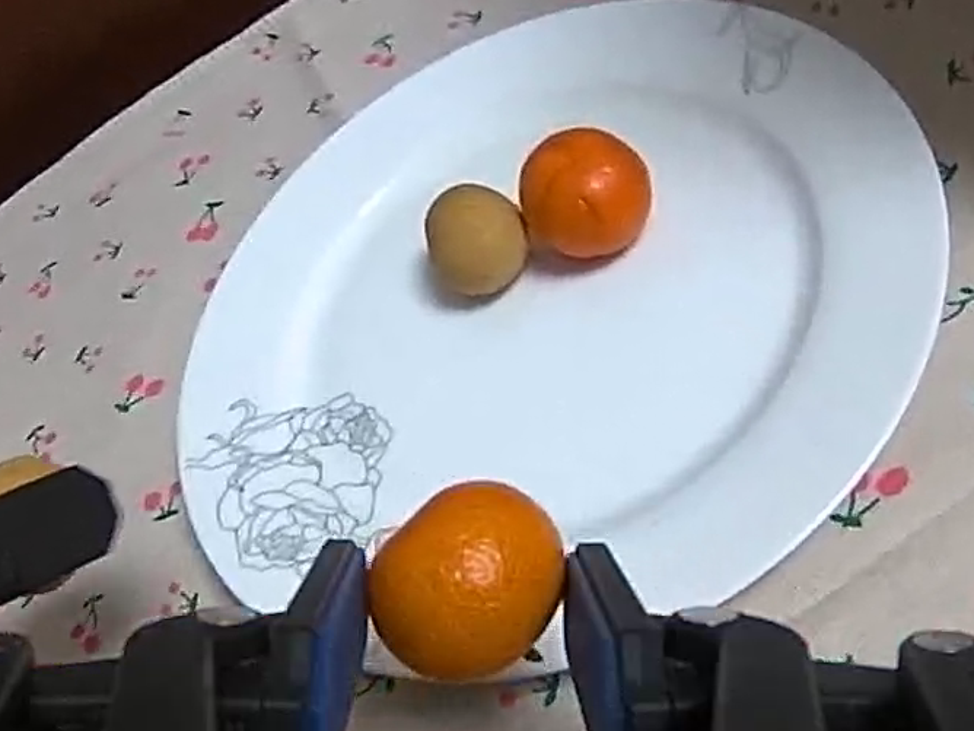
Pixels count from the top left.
Q1. Please compare the white plate at column 696, row 394 and the orange at column 470, row 579 and say which is nearer to the camera.
A1. The orange, by the look of it.

Q2. Before I do anything, I need to know how wide the orange at column 470, row 579 is. A rough figure will do.
A2. Something like 27 millimetres.

Q3. I'm wondering how far the white plate at column 696, row 394 is from the orange at column 470, row 579. A rough figure will do.
A3. Close to 112 millimetres.

